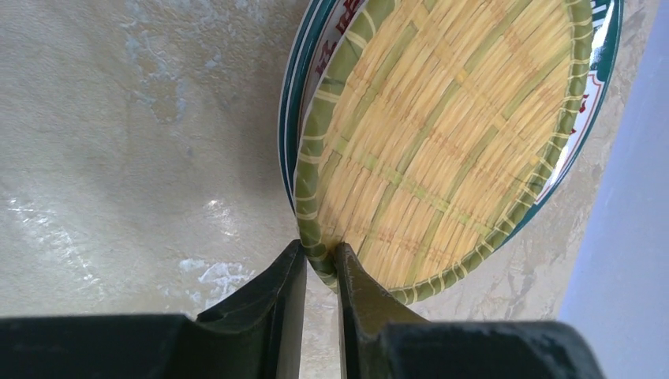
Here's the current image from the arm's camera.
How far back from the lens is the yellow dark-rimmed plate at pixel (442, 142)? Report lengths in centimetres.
Roughly 17.1 cm.
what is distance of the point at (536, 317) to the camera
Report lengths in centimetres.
Roughly 40.7 cm.
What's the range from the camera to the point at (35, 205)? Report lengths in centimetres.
Roughly 12.5 cm.
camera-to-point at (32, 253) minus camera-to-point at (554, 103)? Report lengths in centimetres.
Roughly -6.1 cm.
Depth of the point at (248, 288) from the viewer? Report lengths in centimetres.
Roughly 9.1 cm.
